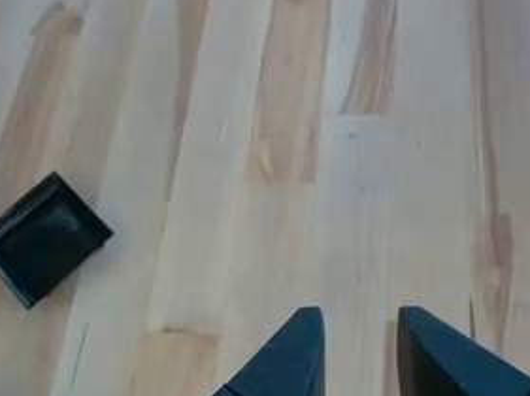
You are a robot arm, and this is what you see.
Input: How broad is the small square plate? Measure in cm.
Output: For the small square plate, the width is 6.0 cm.
